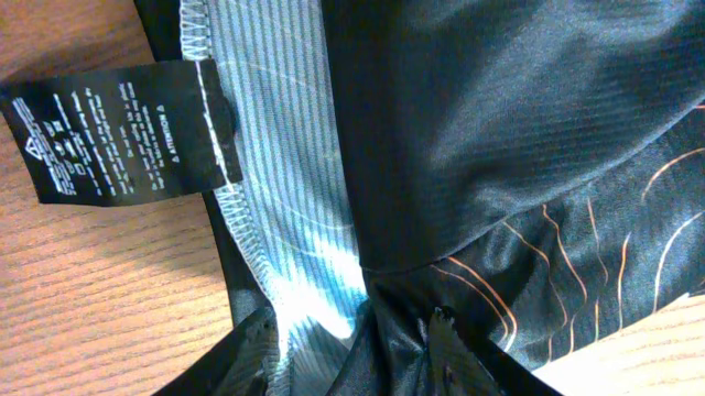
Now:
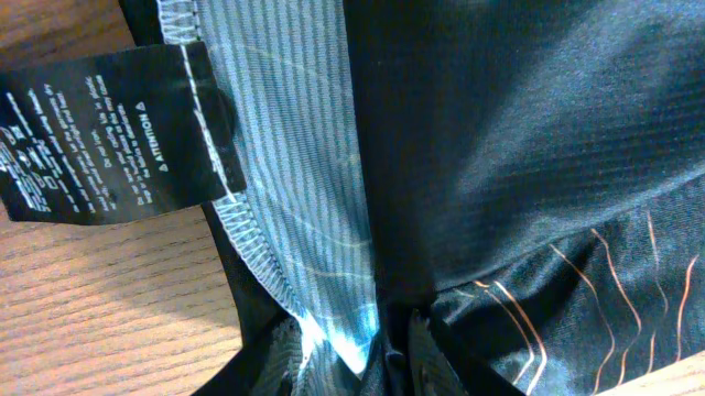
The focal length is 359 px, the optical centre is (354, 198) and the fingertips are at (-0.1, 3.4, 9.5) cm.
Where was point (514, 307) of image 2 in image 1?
[482, 283]
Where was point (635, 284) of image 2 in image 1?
[581, 259]
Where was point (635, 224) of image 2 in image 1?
[578, 209]
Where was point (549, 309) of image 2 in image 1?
[515, 285]
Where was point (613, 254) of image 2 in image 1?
[562, 235]
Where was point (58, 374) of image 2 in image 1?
[80, 351]
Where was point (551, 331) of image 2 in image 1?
[517, 306]
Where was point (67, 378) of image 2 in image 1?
[88, 355]
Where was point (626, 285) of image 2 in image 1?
[574, 261]
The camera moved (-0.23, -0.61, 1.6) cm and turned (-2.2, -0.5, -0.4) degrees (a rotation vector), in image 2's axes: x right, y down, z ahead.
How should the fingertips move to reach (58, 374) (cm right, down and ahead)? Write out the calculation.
Match in image 1: (80, 351)
Lens distortion: small
Without the rotation = (80, 351) rotated by (2.2, 0.5, 0.4) degrees = (88, 332)
Shift in y = 332 - 374 = -42 px
Pixels from centre = 332 - 198 = 134 px
Depth = (focal length * move down - pixels from centre * move ahead) / shift = (359 * (-0.61) - 134 * 1.6) / (-42) = (-218.99 - 214.4) / (-42) = -433.39 / (-42) = 10.3 cm
Right of the camera = (x - centre x) * depth / focal length = (58 - 354) * 10.3 / 359 = -8.5 cm
Down from the camera = (y - centre y) * depth / focal length = (374 - 198) * 10.3 / 359 = 5.0 cm
Offset = (right, down, depth) - fingertips = (-8.5, 5.0, 10.3) - (-0.1, 3.4, 9.5) = (-8.4, 1.6, 0.8) cm
Between the fingers? no
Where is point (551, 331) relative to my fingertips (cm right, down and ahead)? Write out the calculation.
Match in image 1: (517, 306)
Lens distortion: small
Without the rotation = (517, 306) rotated by (2.2, 0.5, 0.4) degrees = (518, 293)
Shift in y = 293 - 331 = -38 px
Pixels from centre = 293 - 198 = 95 px
Depth = (focal length * move down - pixels from centre * move ahead) / shift = (359 * (-0.61) - 95 * 1.6) / (-38) = (-218.99 - 152) / (-38) = -370.99 / (-38) = 9.8 cm
Right of the camera = (x - centre x) * depth / focal length = (551 - 354) * 9.8 / 359 = 5.4 cm
Down from the camera = (y - centre y) * depth / focal length = (331 - 198) * 9.8 / 359 = 3.6 cm
Offset = (right, down, depth) - fingertips = (5.4, 3.6, 9.8) - (-0.1, 3.4, 9.5) = (5.5, 0.2, 0.3) cm
Between the fingers? no
